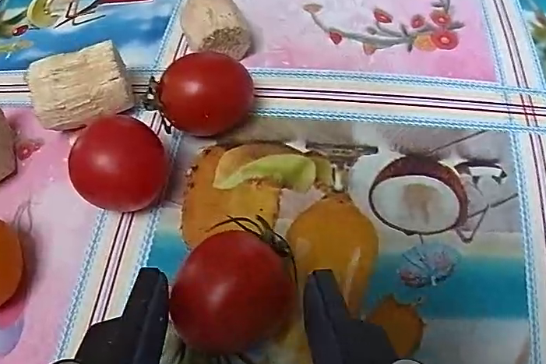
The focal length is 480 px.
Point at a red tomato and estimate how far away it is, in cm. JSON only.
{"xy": [118, 161], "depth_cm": 14.4}
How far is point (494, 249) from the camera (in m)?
0.13
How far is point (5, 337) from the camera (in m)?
0.14
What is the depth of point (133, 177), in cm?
14.5
